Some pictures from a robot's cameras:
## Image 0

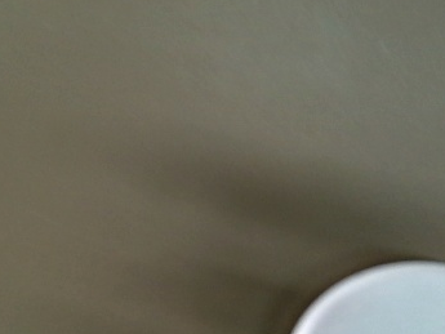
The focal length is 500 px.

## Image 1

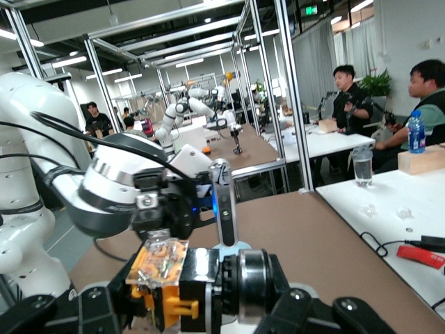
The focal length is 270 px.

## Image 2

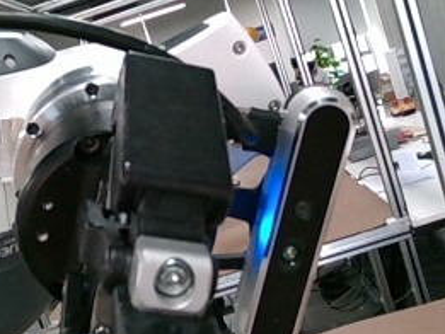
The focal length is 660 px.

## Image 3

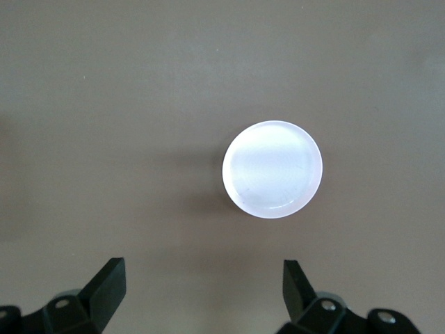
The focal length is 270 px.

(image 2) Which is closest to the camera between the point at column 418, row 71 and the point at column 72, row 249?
The point at column 72, row 249.

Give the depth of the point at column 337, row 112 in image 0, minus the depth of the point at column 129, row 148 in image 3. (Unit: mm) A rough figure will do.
-143 mm.

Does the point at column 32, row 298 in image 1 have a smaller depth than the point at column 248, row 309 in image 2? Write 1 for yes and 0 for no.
1

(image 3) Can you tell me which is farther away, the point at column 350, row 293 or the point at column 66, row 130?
The point at column 350, row 293.

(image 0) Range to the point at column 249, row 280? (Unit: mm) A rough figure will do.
381 mm.

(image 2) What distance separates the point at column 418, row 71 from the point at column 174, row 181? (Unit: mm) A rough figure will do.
1262 mm.

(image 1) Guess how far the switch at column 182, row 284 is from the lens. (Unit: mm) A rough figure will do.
116 mm.

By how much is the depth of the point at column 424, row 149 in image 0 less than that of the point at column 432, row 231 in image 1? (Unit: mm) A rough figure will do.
549 mm.

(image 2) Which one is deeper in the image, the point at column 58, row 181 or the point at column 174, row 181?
The point at column 58, row 181.

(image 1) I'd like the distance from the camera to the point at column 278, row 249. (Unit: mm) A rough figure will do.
1008 mm.

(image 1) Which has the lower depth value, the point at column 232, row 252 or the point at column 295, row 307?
The point at column 295, row 307.

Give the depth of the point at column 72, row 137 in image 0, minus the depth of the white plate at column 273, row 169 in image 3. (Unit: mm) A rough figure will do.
-122 mm.

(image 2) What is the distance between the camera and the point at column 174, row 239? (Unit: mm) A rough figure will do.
143 mm.

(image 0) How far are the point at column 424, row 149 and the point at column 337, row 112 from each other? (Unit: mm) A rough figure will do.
64 mm.

